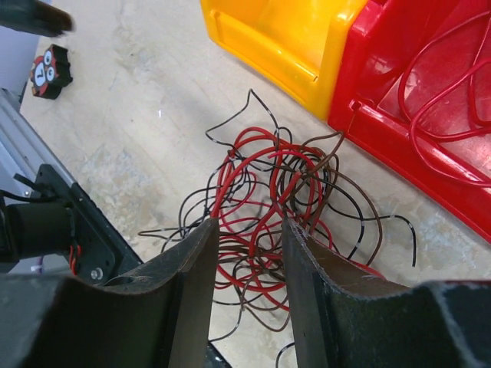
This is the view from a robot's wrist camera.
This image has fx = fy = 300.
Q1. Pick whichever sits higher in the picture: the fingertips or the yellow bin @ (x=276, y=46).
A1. the yellow bin @ (x=276, y=46)

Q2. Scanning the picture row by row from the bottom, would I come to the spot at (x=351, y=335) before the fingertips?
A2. yes

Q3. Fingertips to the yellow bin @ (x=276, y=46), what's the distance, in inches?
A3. 4.5 in

